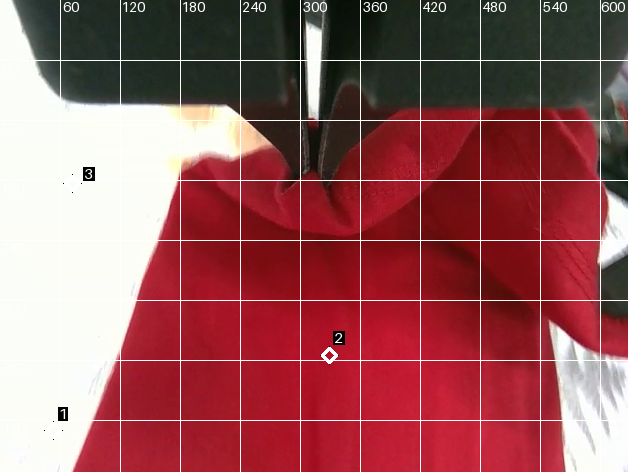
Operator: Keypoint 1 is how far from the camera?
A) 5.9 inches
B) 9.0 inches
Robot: A) 5.9 inches
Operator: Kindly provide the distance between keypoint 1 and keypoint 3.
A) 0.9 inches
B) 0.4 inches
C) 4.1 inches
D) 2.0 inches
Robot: C) 4.1 inches
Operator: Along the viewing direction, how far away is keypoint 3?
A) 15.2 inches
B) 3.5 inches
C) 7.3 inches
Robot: C) 7.3 inches
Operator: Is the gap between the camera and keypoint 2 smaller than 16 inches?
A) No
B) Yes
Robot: B) Yes
